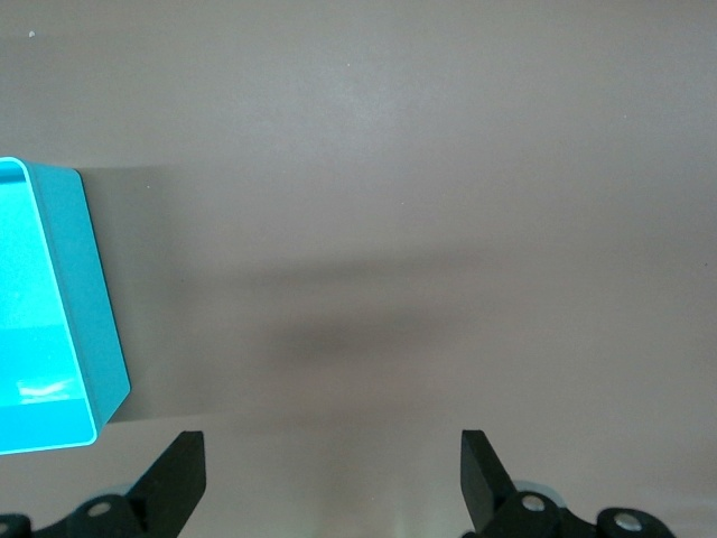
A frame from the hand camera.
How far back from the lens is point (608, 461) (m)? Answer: About 0.639 m.
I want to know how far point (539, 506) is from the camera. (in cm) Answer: About 10.2 cm.
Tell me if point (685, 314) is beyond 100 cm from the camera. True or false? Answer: False.
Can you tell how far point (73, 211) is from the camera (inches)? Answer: About 19.5 in.
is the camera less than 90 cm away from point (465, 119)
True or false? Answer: True.
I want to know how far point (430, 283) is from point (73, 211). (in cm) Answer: About 43.6 cm.
